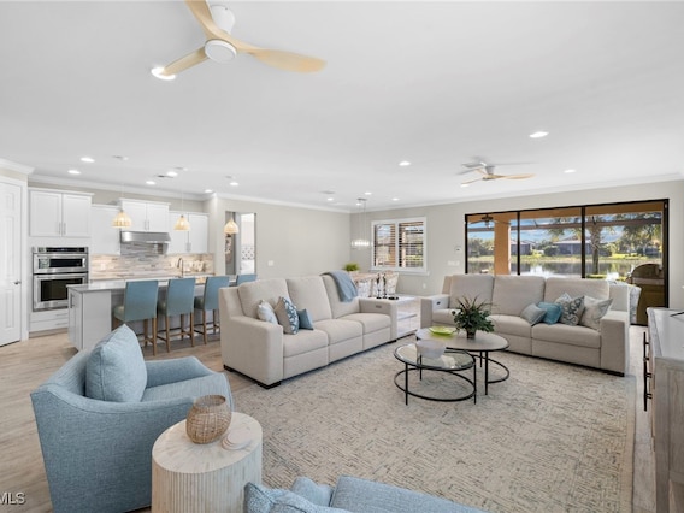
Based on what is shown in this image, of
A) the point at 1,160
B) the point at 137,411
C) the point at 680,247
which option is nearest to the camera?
the point at 137,411

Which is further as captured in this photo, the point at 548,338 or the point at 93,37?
the point at 548,338

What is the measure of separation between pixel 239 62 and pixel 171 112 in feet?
3.98

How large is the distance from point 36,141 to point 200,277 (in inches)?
128

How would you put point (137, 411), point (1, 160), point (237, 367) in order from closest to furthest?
point (137, 411), point (237, 367), point (1, 160)

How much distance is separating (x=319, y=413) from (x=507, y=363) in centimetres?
249

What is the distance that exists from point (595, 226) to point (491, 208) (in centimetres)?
198

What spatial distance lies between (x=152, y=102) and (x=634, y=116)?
4449 mm

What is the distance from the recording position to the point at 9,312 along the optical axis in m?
4.69

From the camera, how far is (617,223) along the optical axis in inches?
263

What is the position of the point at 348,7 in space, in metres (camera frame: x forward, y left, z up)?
(1.80, -0.03, 1.30)

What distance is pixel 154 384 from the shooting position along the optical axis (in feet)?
7.51

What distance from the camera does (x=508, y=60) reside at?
7.74 ft

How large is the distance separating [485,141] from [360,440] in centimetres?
346

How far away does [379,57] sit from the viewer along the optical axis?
2.28 m

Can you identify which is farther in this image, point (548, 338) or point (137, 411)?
point (548, 338)

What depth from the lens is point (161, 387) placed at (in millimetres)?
2174

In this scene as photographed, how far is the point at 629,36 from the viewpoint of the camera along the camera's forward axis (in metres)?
2.11

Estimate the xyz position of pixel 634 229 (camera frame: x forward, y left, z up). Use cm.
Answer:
(651, -534, 49)

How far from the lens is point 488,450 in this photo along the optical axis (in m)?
2.32

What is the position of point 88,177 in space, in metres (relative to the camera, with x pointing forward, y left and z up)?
(5.77, 4.43, 1.37)

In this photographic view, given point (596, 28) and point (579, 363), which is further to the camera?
point (579, 363)

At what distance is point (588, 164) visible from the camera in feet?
17.0
